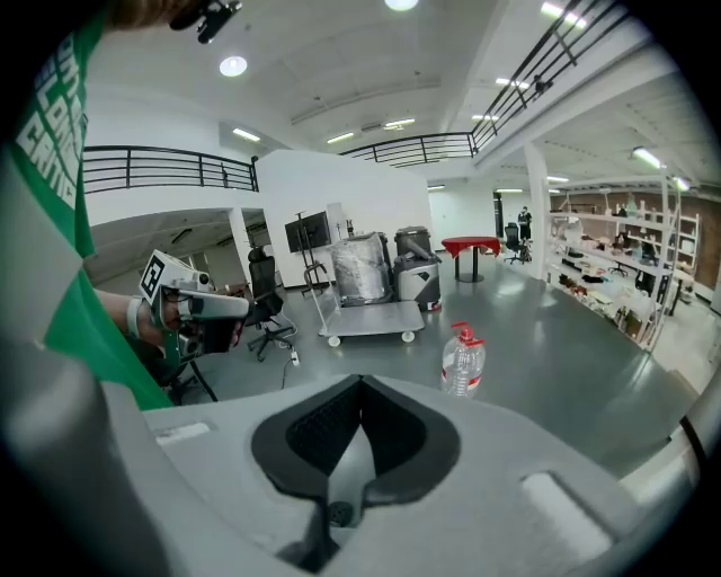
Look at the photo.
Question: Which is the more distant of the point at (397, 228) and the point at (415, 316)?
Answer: the point at (397, 228)

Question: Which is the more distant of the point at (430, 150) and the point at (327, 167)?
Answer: the point at (430, 150)

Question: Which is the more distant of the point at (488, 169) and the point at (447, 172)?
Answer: the point at (447, 172)

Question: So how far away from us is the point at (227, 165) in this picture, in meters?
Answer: 2.96 m

